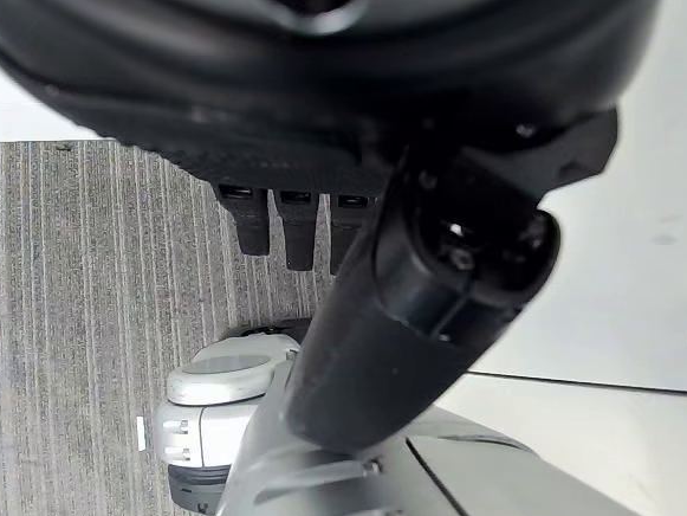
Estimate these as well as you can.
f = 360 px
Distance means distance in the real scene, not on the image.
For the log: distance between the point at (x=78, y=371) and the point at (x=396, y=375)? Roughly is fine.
65cm
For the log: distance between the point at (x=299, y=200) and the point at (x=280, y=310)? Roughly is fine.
50cm
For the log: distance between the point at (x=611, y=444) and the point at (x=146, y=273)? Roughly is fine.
61cm
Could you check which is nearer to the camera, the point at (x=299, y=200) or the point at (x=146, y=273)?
The point at (x=299, y=200)
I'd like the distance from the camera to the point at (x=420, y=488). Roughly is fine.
7cm
